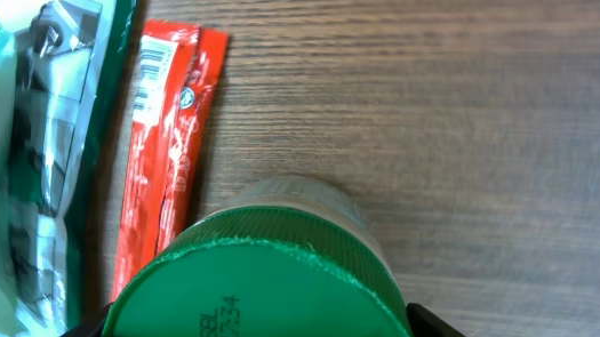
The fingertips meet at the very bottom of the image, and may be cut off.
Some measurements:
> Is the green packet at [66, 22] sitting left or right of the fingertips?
left
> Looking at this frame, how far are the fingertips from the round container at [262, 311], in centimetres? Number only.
3.0
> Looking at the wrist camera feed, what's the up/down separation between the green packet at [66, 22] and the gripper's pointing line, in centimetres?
7.0 up
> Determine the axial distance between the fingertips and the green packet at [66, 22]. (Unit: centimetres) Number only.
8.0
